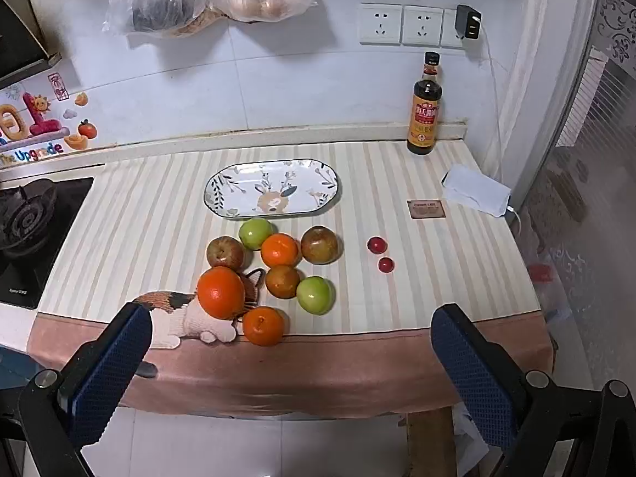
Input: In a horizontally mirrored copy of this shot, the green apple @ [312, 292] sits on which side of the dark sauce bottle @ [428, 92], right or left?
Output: right
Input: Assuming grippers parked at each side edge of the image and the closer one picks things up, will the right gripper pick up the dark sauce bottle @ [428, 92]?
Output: yes
